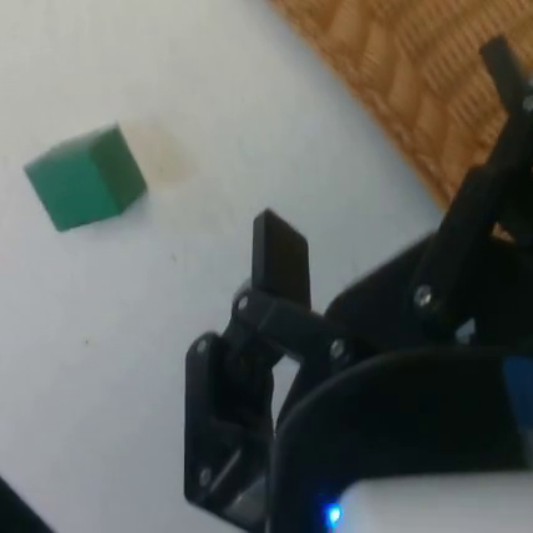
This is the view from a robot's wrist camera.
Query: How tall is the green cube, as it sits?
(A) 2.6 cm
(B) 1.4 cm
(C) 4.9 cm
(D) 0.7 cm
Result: C
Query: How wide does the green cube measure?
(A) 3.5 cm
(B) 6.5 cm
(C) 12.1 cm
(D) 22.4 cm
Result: B
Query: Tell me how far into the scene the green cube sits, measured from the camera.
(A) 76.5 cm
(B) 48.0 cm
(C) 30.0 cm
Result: B
